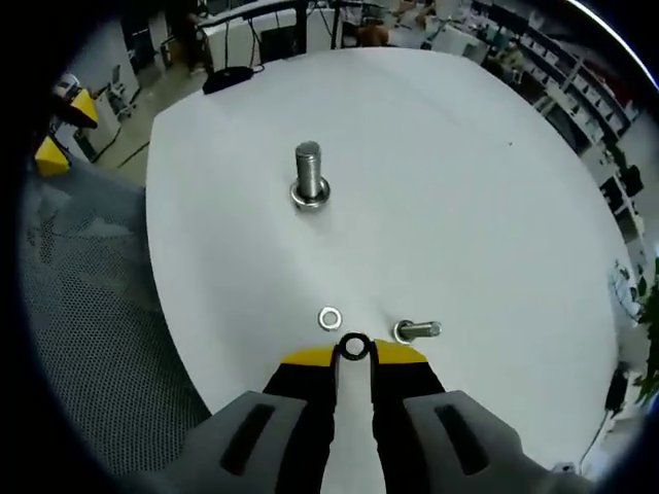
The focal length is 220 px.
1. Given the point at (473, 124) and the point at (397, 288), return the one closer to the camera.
point at (397, 288)
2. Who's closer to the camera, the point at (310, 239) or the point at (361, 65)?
point at (310, 239)
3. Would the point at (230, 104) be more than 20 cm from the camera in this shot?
Yes.
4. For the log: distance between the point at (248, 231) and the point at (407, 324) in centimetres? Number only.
16.6
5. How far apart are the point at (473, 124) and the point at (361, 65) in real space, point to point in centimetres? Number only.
28.0
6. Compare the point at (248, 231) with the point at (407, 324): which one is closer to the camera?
point at (407, 324)
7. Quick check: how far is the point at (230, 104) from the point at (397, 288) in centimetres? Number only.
39.0
